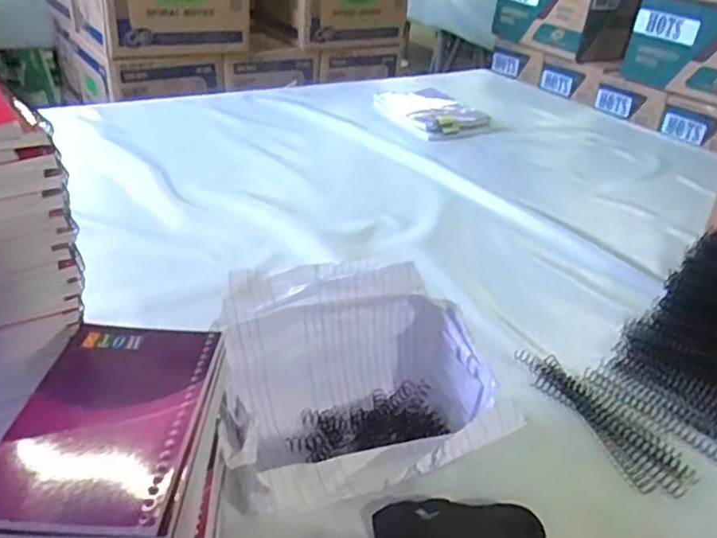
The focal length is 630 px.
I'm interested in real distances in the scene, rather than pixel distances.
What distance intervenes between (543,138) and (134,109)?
0.77 meters

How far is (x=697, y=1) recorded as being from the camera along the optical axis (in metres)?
1.64

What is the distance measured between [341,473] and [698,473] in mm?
315

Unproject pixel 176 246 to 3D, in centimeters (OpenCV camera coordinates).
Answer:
(-22.8, -2.8, 79.3)

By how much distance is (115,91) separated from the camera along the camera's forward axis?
1637 mm

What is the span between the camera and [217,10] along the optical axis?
5.531 feet

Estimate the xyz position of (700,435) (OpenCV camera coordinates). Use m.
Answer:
(0.303, 0.148, 0.544)

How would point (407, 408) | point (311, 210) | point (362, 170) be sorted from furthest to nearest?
point (362, 170) > point (311, 210) > point (407, 408)

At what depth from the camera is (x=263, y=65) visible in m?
1.80

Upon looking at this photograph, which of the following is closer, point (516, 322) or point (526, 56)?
point (516, 322)

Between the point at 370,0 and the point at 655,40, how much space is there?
84.0cm

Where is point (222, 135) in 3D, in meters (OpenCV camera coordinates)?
(-0.232, -0.228, 1.078)

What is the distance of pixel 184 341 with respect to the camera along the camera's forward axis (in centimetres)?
36.1

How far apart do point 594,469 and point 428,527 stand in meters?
0.16

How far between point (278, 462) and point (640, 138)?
0.99 meters

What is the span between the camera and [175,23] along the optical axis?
1.64 metres

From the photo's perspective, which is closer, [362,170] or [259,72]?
[362,170]

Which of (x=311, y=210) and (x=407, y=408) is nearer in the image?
(x=407, y=408)

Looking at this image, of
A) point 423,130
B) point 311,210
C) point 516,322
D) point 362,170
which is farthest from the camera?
point 423,130

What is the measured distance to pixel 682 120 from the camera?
1.75 m

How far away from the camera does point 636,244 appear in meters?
0.85

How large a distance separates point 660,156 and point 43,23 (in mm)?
1898

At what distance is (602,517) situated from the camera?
0.48 m
